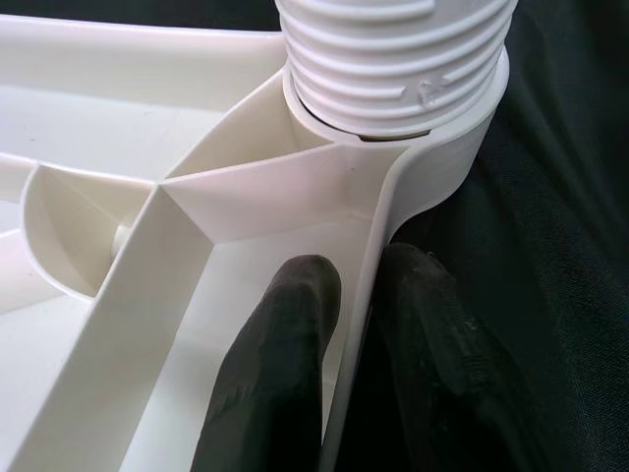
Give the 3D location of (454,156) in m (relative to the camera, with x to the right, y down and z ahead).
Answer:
(0.035, -0.020, 0.101)

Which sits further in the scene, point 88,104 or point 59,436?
point 88,104

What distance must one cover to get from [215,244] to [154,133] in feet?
0.239

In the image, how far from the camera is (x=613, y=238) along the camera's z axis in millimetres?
122

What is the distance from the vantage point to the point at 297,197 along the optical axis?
12.1cm

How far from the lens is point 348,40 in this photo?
0.240ft

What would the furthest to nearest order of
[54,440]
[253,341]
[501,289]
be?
[501,289], [54,440], [253,341]

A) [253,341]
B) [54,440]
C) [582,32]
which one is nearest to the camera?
[253,341]

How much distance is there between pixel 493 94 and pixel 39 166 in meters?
0.141

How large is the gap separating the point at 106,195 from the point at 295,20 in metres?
0.094

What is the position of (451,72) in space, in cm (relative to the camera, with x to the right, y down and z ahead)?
(2.7, -3.3, 8.0)

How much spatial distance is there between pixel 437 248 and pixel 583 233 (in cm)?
4.6

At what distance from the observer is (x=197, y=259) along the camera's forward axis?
0.135 metres

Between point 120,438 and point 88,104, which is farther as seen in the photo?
point 88,104

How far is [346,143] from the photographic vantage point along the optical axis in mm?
99

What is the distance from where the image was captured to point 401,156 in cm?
9.5

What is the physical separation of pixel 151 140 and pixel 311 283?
13.3cm

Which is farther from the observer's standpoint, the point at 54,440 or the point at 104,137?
the point at 104,137

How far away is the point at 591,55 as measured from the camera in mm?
156

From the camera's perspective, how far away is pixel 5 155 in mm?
144

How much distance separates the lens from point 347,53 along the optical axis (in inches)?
2.99

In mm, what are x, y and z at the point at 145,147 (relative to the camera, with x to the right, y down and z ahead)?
(-76, -39, 176)

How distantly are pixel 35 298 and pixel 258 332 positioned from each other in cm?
12.4
